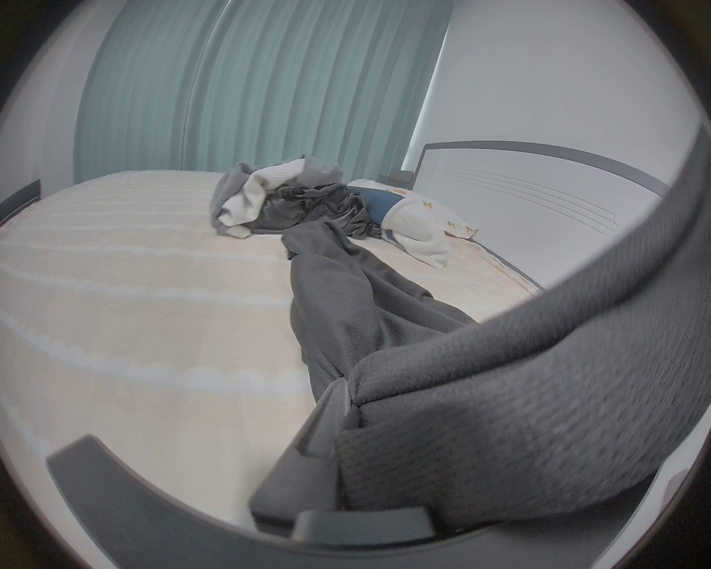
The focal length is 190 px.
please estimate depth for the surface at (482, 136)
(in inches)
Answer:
Its depth is about 24.8 inches.
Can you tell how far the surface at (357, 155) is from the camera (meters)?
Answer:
Somewhere near 1.320 meters.
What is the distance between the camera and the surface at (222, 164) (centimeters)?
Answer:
Around 110.8 centimeters.
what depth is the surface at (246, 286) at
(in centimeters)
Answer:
Estimated at 16.7 centimeters.
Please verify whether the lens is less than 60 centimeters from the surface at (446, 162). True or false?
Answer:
false
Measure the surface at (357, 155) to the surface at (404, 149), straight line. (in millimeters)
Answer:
Somewhere around 393 millimeters.
